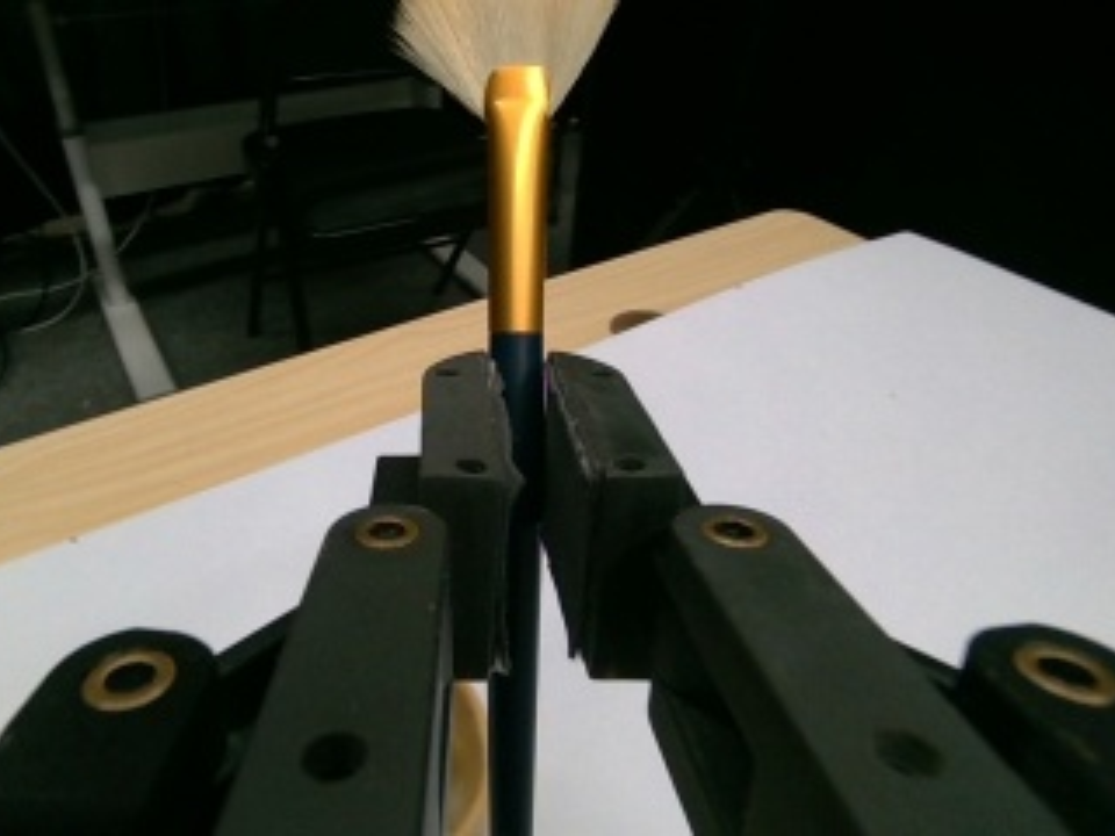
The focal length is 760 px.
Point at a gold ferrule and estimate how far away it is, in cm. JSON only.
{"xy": [513, 113], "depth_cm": 9.1}
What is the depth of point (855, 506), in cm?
33.7
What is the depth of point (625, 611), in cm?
8.2
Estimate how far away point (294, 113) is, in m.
1.437
